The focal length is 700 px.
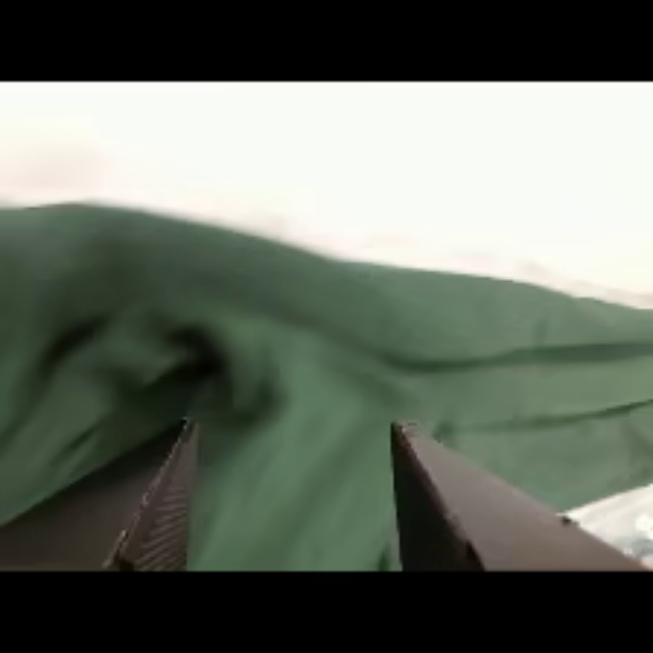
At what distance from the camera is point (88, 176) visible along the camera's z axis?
0.640ft

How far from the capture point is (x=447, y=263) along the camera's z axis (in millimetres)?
335

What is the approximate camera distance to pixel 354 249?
0.285m

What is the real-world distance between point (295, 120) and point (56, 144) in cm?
9.0

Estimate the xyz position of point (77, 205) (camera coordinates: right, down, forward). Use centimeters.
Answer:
(-6.3, -3.7, 19.5)

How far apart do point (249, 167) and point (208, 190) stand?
19mm

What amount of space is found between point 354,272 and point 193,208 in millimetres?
85

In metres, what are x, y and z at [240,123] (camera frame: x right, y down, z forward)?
(-0.021, -0.070, 0.228)

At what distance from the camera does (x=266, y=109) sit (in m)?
0.235

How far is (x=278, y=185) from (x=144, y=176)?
56 mm

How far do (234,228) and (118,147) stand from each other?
51 mm

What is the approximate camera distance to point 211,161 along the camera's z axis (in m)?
0.224

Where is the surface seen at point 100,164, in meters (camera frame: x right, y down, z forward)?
(-0.057, -0.049, 0.197)

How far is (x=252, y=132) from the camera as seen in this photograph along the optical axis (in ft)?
0.763

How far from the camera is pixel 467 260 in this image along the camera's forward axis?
348mm

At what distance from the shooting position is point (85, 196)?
196mm

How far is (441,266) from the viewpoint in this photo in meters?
0.331

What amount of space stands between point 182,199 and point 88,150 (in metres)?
0.035
